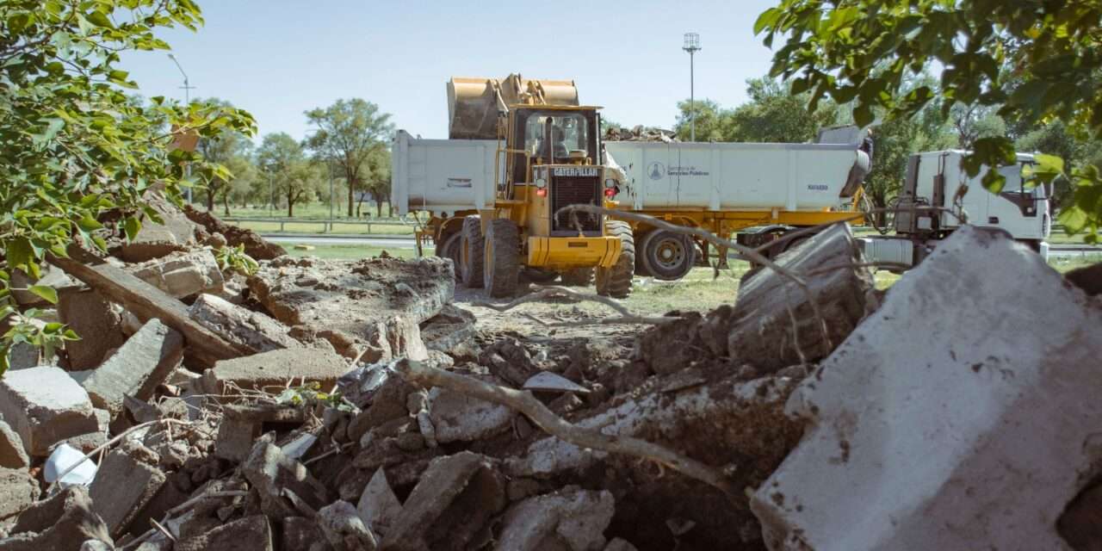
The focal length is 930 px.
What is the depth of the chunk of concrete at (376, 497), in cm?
366.6
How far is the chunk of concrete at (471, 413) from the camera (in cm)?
395.5
